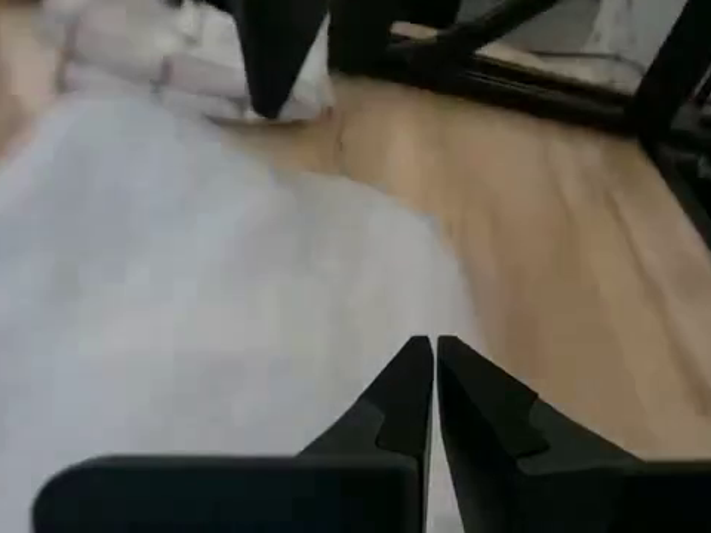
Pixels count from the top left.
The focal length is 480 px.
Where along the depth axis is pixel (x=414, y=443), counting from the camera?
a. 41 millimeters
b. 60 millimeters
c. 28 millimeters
b. 60 millimeters
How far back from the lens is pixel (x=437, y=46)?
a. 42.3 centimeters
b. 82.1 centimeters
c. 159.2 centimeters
a. 42.3 centimeters
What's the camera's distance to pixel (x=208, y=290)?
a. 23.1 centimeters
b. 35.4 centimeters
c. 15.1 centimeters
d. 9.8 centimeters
a. 23.1 centimeters
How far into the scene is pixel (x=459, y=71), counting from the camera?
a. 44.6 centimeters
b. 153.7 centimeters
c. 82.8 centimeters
a. 44.6 centimeters
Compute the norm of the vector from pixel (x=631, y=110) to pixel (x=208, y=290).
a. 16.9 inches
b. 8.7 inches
a. 16.9 inches
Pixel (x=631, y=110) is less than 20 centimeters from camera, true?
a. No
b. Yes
a. No
